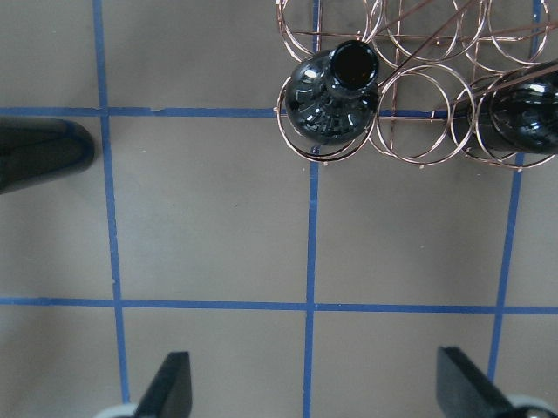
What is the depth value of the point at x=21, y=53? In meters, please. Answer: Roughly 0.454 meters.
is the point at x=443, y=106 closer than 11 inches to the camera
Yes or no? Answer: No.
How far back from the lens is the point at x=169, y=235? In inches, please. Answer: Roughly 19.4 inches.
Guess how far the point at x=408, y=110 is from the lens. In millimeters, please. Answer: Roughly 456 millimeters.
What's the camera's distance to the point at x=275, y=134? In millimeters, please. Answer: Roughly 466 millimeters.
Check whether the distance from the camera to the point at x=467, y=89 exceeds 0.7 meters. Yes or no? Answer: No.
